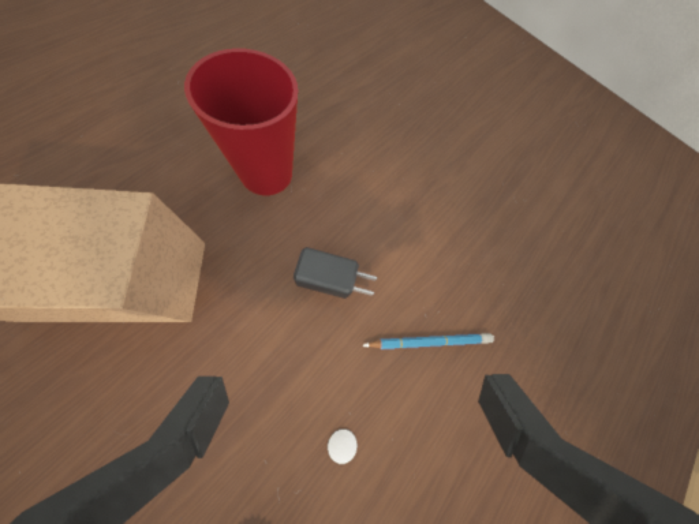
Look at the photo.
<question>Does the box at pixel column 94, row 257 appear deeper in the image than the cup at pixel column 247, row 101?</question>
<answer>no</answer>
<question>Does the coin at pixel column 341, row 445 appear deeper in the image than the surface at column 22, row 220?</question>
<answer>yes</answer>
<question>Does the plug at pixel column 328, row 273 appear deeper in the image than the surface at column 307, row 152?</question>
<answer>no</answer>
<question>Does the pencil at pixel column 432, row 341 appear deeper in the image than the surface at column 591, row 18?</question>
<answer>no</answer>
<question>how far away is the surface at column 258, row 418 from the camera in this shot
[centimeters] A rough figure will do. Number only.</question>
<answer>18</answer>
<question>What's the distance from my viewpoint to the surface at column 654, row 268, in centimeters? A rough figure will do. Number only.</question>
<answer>27</answer>
